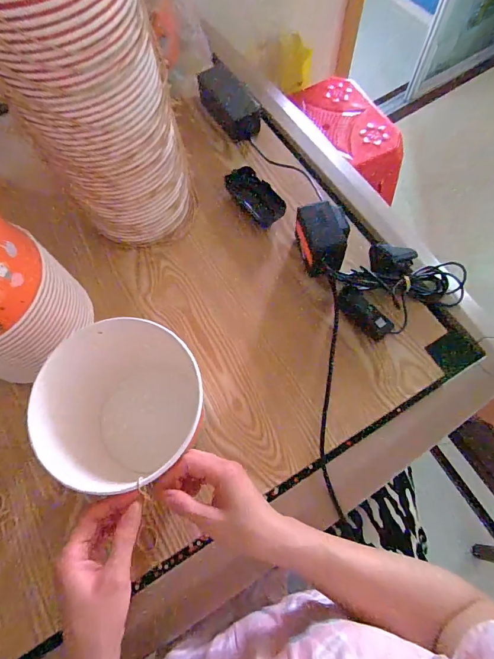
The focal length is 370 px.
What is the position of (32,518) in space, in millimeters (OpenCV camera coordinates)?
(-257, 226, 440)

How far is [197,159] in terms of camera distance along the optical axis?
60.9 cm

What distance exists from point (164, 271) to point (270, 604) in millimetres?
441

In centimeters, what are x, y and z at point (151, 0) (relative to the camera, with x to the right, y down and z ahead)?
(-13.9, -47.7, 53.3)

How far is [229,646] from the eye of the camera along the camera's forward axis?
36.3cm

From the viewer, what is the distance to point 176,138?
48.6cm

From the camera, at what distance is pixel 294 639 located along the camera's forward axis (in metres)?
0.315

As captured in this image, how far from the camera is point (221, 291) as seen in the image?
0.533m

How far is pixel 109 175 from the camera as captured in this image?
1.436ft

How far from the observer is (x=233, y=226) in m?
0.571

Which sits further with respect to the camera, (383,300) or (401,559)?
(383,300)

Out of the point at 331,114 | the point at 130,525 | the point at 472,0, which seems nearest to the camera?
the point at 130,525

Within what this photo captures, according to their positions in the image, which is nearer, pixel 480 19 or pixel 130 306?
pixel 130 306

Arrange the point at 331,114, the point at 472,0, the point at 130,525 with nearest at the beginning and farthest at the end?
the point at 130,525 → the point at 331,114 → the point at 472,0

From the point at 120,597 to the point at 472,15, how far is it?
6.911ft

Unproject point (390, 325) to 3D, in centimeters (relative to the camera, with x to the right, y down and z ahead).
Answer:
(18.9, -0.6, 48.3)

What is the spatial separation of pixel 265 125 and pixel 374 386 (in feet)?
1.535

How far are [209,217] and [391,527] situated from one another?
1.797ft

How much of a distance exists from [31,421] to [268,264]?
356mm

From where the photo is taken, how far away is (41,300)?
0.469 meters

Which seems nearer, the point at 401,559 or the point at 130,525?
the point at 130,525

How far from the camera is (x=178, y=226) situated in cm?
56.5

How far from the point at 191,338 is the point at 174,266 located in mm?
118
